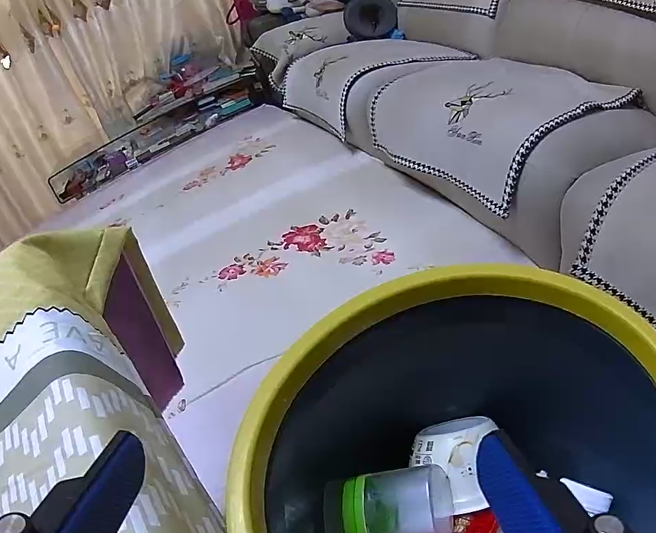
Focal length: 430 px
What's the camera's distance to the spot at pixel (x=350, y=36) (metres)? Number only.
1.76
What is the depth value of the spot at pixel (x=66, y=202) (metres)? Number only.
2.13
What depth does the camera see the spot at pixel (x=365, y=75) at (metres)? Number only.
1.31
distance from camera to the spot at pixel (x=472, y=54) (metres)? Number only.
1.43
